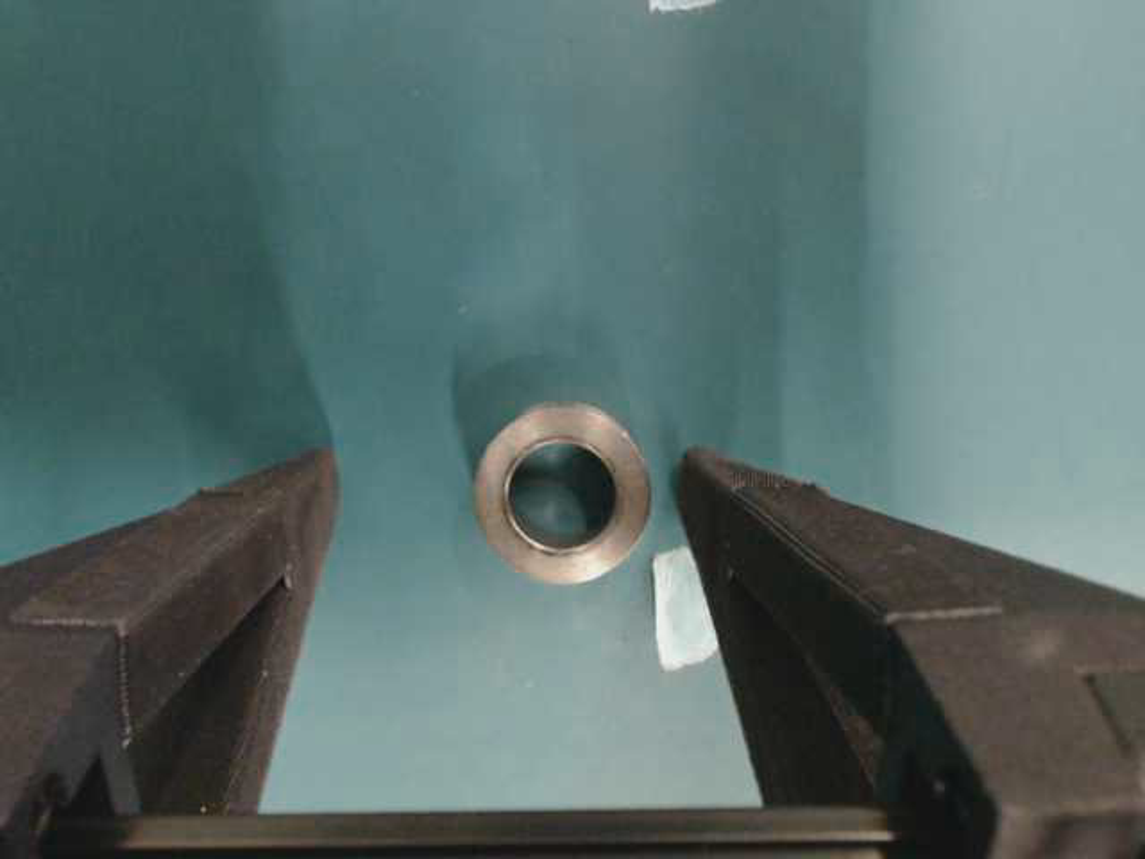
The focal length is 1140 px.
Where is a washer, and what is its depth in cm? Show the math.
Position in the image: (562, 489)
Edges: (502, 431), (626, 555)
Apparent size = √((626 − 502)² + (555 − 431)²) = 175 px
True size ≈ 2.5 cm
Depth = focal length × true size ÷ apparent size = 1140 × 2.5 ÷ 175 = 16.3 cm
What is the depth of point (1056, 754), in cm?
7.2
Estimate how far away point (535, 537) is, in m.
0.162
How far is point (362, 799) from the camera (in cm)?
17.5
